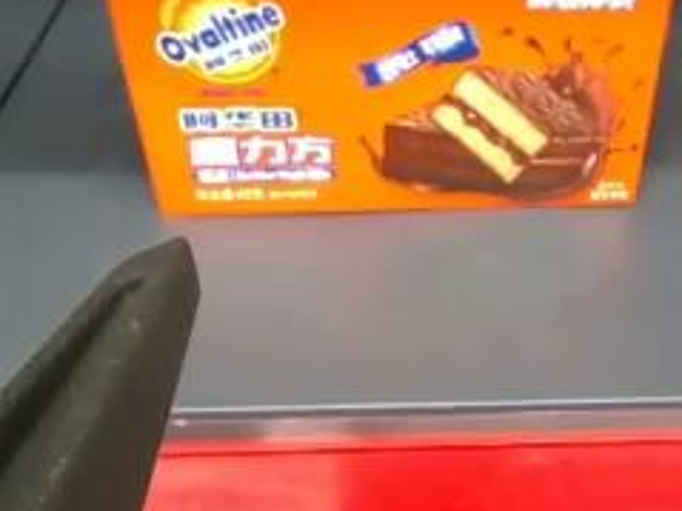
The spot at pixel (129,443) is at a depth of 0.102 m.
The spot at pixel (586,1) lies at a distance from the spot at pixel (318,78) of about 0.086 m.
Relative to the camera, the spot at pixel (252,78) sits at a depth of 0.300 m.
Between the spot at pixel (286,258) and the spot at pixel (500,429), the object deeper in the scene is the spot at pixel (286,258).
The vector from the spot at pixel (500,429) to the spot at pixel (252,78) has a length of 0.132 m.
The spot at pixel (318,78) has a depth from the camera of 0.299 m.
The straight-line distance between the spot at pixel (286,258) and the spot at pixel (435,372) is 0.069 m.
